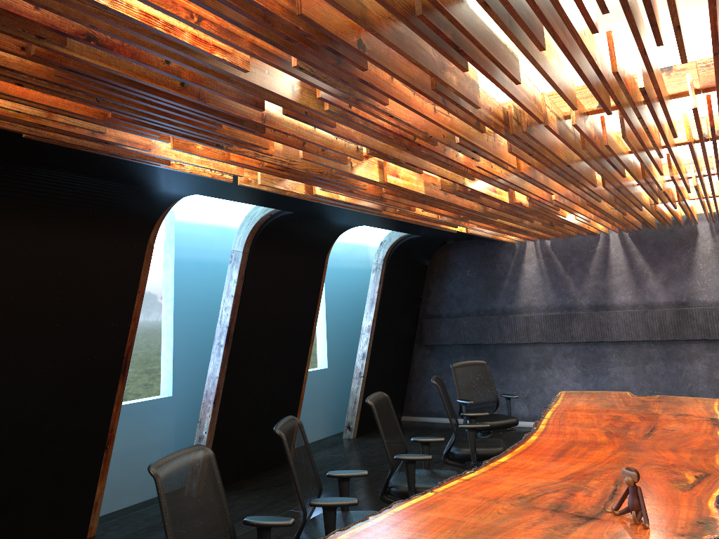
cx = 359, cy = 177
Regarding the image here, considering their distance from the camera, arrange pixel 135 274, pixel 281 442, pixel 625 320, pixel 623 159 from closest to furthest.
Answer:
pixel 623 159 → pixel 135 274 → pixel 281 442 → pixel 625 320

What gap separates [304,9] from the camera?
2135mm

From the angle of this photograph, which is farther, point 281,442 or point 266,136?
point 281,442

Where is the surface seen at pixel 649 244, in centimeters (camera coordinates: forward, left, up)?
(936, -441, -103)

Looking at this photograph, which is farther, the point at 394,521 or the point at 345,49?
the point at 394,521

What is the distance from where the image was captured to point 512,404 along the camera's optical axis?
394 inches

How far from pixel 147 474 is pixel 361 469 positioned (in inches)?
100

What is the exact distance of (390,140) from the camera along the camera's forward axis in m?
3.79

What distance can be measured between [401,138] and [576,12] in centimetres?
154

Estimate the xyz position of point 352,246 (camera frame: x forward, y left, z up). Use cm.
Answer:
(1138, 12, -129)

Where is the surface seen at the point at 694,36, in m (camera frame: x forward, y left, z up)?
(4.04, -2.19, 0.92)

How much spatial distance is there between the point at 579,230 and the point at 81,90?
8.20 meters

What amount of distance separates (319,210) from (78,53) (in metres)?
4.58

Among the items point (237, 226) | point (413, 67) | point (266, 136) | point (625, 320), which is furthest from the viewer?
point (625, 320)

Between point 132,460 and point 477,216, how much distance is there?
15.4 ft

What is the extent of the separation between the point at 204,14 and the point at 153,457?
632 centimetres

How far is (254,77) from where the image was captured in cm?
272

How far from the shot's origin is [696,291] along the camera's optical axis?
8.94m

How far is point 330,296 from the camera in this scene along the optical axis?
1050 centimetres

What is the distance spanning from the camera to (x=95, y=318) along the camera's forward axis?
17.9 feet

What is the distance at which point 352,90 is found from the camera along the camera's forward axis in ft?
9.55

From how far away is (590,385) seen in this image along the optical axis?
947 cm

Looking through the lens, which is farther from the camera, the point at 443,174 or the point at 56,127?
the point at 443,174
